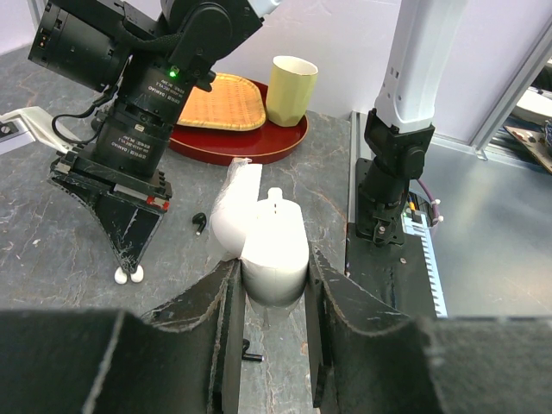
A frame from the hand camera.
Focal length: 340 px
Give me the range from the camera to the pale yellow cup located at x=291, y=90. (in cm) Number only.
59.9

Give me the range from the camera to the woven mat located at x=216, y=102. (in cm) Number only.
65.0

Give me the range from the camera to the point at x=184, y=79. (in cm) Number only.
28.2

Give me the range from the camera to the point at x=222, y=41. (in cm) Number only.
26.6

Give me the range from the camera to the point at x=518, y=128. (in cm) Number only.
85.8

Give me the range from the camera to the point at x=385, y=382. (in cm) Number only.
4.8

